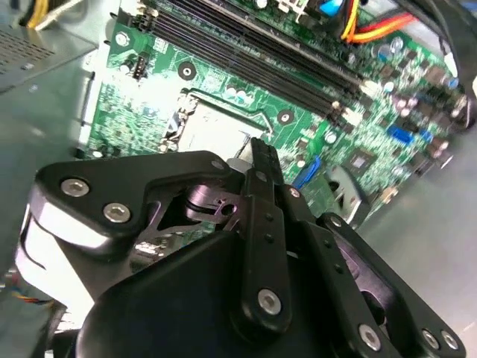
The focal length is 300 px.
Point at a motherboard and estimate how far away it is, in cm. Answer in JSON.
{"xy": [206, 74], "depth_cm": 19.6}
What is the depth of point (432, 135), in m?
0.216
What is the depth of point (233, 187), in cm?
12.3
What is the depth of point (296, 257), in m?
0.095
